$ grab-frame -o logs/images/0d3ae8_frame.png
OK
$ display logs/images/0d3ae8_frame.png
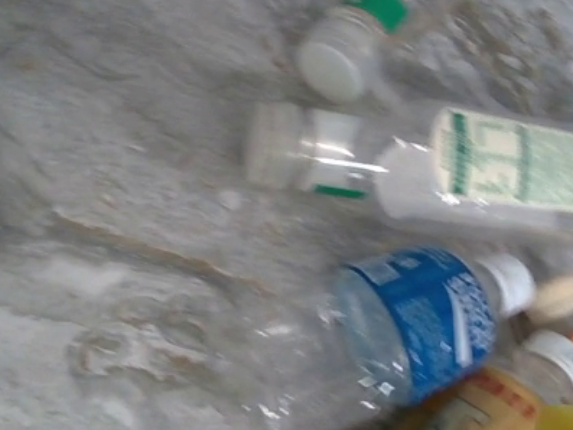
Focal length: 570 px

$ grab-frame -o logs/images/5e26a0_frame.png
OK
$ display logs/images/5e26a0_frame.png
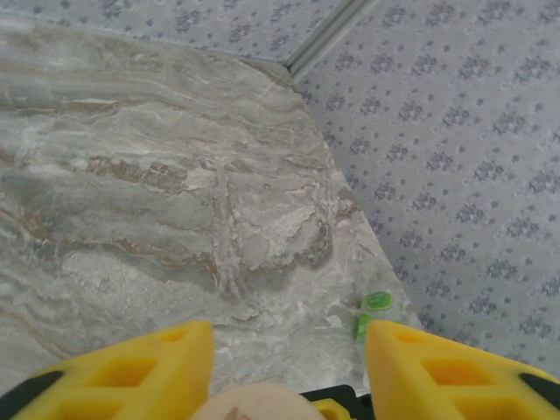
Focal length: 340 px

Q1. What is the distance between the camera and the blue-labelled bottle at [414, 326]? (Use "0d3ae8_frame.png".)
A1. The blue-labelled bottle at [414, 326] sits about 245 mm away.

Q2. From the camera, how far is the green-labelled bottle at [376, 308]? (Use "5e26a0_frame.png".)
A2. About 533 mm from the camera.

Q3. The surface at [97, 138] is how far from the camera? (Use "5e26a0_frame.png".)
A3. The surface at [97, 138] sits about 399 mm away.

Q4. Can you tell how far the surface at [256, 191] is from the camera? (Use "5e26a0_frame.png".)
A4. It's 535 mm away.

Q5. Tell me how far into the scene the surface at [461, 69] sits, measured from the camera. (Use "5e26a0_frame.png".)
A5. Around 606 mm.

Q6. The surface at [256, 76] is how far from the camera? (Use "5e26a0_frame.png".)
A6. 672 mm or so.

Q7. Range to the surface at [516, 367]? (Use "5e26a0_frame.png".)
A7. That's 65 mm.

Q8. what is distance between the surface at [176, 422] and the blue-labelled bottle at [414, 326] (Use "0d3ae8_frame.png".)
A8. approx 118 mm

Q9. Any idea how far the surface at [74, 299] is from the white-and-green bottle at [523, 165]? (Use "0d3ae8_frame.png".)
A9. 219 mm

